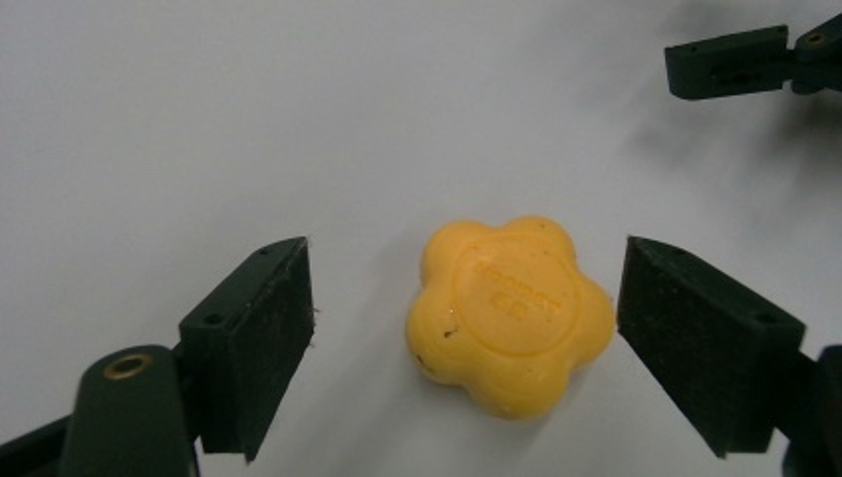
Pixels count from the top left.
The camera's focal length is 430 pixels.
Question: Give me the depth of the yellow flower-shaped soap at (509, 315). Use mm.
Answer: 125 millimeters

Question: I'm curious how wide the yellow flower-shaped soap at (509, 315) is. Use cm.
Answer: 6.0 centimeters

